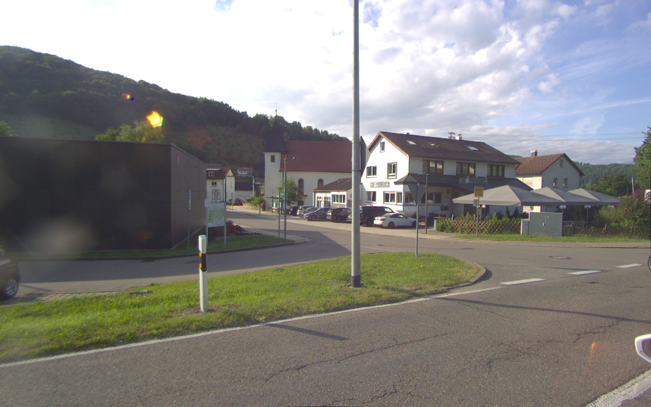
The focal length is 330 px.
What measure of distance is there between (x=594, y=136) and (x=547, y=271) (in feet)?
126

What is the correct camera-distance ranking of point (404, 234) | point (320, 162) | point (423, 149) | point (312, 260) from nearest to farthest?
point (312, 260) < point (404, 234) < point (423, 149) < point (320, 162)

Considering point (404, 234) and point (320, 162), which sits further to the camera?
point (320, 162)

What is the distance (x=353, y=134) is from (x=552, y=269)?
22.7ft

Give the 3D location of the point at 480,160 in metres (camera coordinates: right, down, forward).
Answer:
(17.79, -5.06, 38.98)

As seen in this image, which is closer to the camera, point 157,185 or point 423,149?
point 157,185

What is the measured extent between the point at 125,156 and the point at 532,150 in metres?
54.6

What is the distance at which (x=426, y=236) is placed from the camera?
21.8 meters

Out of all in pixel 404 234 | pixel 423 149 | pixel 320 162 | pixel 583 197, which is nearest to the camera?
pixel 404 234

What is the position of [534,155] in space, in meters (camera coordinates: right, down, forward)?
(31.53, -7.45, 50.87)

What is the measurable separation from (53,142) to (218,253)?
10.5 meters

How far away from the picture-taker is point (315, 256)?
44.4 feet

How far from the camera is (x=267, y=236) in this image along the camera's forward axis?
19.9m

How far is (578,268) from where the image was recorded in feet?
30.4

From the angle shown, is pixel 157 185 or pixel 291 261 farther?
pixel 157 185

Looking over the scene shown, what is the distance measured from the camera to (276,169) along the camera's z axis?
2732 inches

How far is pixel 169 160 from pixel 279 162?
1944 inches

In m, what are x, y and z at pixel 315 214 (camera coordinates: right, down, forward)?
(-1.47, 0.97, 40.86)

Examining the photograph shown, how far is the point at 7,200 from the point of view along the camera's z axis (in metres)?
16.9

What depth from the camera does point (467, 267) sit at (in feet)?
28.9

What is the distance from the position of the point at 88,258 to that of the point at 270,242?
8.18 m

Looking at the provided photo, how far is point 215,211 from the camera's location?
60.3 ft

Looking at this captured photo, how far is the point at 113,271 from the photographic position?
12303mm
